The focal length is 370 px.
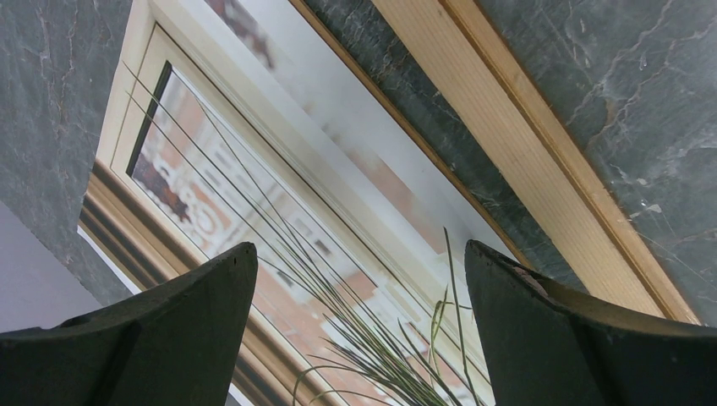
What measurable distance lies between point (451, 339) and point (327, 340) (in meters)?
0.08

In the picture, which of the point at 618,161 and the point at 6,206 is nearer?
the point at 618,161

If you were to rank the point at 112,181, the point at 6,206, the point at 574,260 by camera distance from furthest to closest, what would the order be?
the point at 6,206 > the point at 112,181 > the point at 574,260

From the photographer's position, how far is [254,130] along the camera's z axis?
175 millimetres

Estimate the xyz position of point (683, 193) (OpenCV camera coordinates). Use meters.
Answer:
(0.098, -0.003, 0.111)

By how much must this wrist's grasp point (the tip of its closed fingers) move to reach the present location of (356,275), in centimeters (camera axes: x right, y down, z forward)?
(-0.2, 1.9, 4.2)

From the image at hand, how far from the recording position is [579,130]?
0.380 ft

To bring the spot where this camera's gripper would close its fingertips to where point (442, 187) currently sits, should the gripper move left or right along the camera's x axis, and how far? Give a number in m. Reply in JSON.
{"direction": "right", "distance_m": 0.033}

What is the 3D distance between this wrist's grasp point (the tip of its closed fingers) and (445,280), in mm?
46

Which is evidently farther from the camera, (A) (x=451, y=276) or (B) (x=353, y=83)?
(A) (x=451, y=276)

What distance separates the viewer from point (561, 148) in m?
0.12

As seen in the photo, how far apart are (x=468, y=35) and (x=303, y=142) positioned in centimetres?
8.3

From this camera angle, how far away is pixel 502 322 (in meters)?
0.11

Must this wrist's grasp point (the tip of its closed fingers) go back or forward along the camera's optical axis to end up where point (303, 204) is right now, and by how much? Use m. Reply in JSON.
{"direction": "forward", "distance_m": 0.034}

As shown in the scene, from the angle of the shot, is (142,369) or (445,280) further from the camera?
(445,280)

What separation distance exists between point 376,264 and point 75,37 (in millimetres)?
208

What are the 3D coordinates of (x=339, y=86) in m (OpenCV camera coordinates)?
(-0.010, -0.046, 0.144)

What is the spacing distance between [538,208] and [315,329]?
0.15 m

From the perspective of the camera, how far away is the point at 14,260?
0.41 meters

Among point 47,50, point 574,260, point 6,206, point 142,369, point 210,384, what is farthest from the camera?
point 6,206

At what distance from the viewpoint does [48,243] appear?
1.214 ft

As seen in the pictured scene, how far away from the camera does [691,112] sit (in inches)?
4.01

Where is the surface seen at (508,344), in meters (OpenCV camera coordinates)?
(0.042, 0.041, 0.105)

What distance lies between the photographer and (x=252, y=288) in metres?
0.14

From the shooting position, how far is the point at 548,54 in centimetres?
11.0
